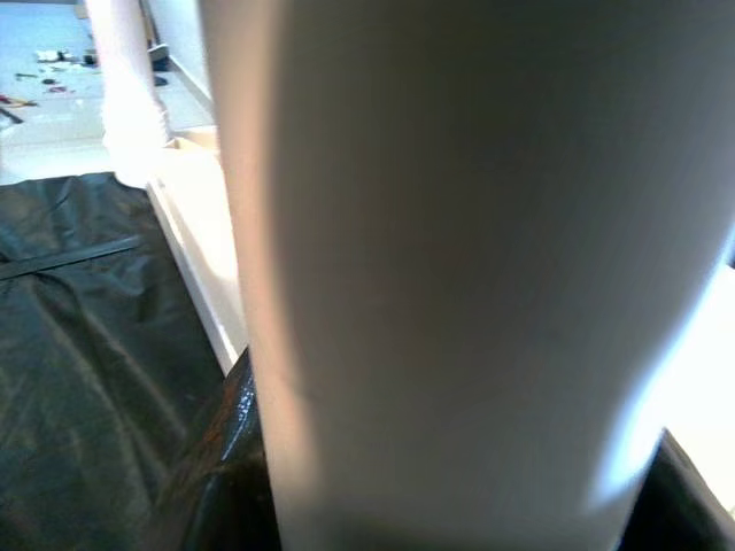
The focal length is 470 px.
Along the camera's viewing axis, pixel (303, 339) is 53mm out.
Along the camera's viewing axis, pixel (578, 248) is 46mm out.
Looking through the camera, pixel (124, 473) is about 218mm away.
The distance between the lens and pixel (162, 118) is 414mm.
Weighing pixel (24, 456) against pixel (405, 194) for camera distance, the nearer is pixel (405, 194).
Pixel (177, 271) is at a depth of 335mm.
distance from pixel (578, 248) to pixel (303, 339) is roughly 31mm
